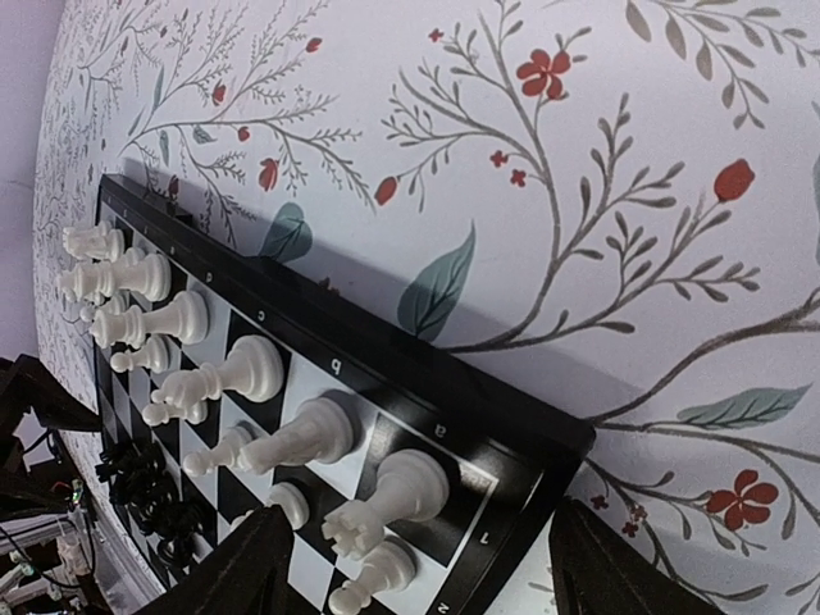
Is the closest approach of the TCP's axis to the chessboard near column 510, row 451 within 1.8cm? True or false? False
